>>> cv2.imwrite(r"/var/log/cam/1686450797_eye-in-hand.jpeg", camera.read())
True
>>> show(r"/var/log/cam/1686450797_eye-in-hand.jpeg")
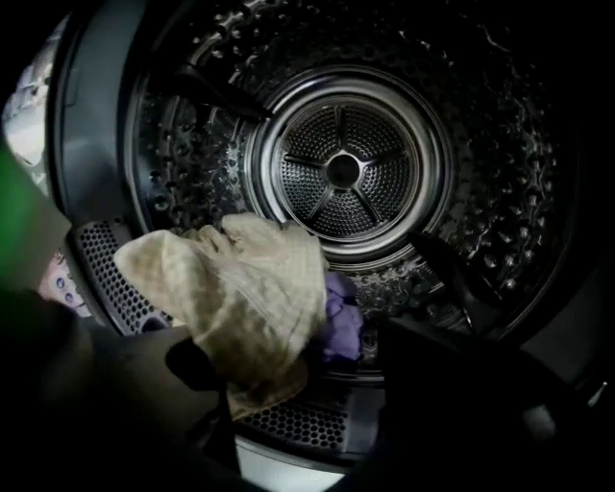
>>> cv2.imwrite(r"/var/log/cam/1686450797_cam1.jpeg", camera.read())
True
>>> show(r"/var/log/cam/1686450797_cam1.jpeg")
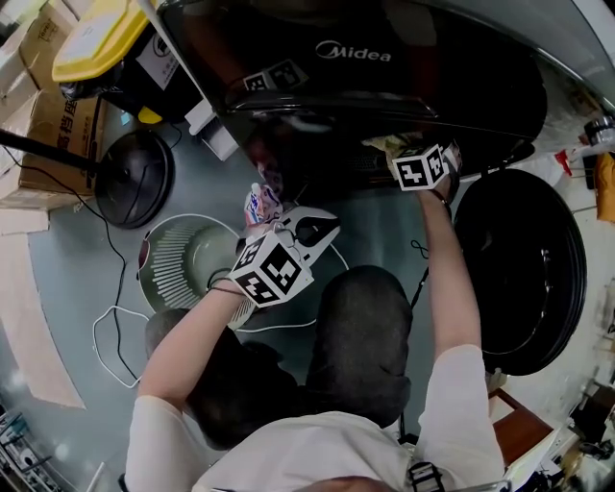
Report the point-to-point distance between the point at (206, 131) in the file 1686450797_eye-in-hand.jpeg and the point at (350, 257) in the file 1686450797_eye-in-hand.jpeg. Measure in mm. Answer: 483 mm
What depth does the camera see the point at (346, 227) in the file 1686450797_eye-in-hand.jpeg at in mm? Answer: 428 mm
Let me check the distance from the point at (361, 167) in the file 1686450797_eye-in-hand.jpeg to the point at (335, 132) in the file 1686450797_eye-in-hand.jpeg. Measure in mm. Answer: 116 mm
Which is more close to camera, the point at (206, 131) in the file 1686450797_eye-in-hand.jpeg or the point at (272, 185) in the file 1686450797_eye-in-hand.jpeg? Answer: The point at (206, 131) in the file 1686450797_eye-in-hand.jpeg
